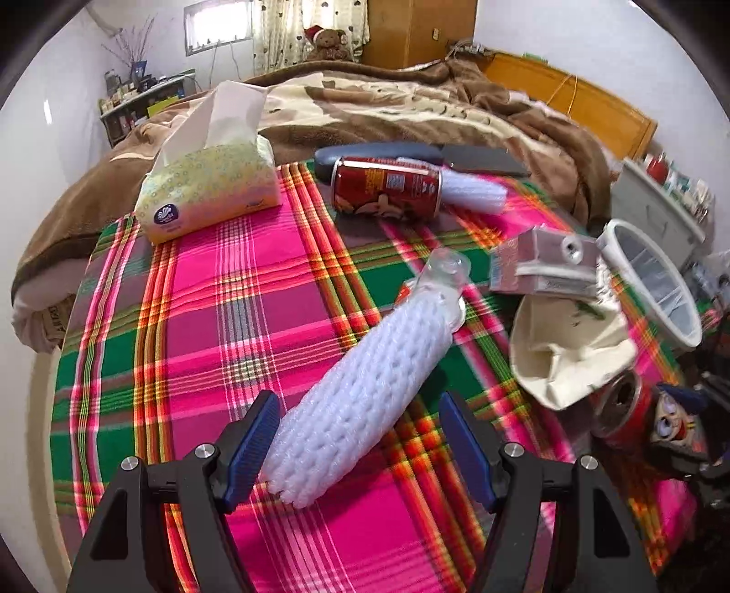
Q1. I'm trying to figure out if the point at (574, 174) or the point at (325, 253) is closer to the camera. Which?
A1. Going with the point at (325, 253).

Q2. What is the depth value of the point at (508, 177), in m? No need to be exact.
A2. It's 0.30 metres away.

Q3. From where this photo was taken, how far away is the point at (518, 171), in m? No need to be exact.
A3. It's roughly 0.31 metres from the lens.

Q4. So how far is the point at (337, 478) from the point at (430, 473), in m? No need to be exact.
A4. About 0.05 metres, straight-line.

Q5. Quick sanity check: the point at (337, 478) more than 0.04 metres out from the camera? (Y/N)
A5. Y

